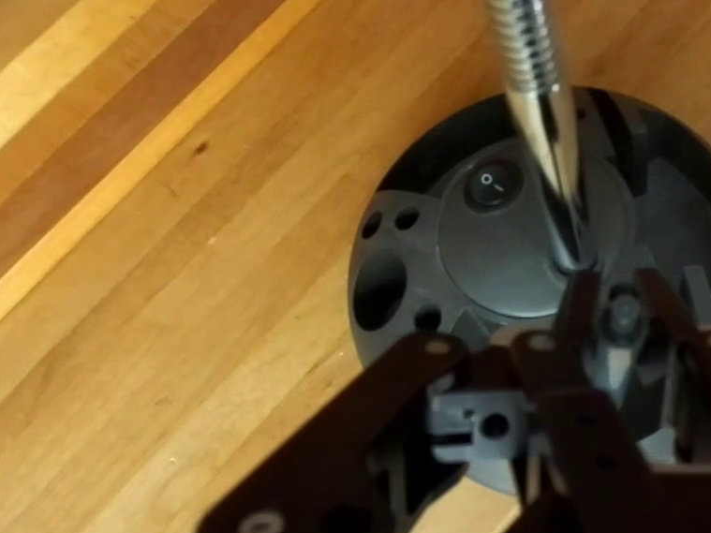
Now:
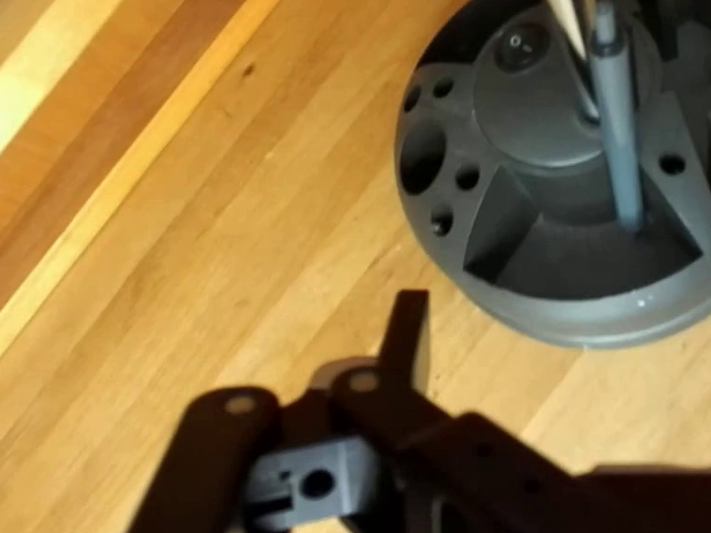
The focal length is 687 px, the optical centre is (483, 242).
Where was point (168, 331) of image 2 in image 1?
[77, 425]
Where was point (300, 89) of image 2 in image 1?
[253, 173]
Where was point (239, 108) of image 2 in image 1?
[185, 187]
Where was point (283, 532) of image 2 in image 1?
on the gripper
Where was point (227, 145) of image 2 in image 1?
[168, 225]
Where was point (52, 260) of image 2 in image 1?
out of view
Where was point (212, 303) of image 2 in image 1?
[131, 398]
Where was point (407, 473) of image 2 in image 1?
on the gripper
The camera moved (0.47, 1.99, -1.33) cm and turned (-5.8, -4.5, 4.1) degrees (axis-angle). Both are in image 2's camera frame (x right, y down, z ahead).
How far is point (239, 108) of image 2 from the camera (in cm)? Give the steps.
Same point in image 1: (185, 187)
Lens distortion: small
With the camera's turn undone = (185, 187) rotated by (5.8, 4.5, -4.1) degrees = (239, 138)
Parallax in y = 138 - 108 = 30 px
Pixels from centre = 138 - 242 = -104 px
Depth = (focal length * move down - pixels from centre * move ahead) / parallax = (687 * 1.99 - (-104) * (-1.33)) / 30 = (1367.13 - 138.32) / 30 = 1228.81 / 30 = 41.0 cm
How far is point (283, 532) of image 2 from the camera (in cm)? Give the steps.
Same point in image 1: it moves with the camera, so can't triangulate
Estimated depth: about 11.3 cm
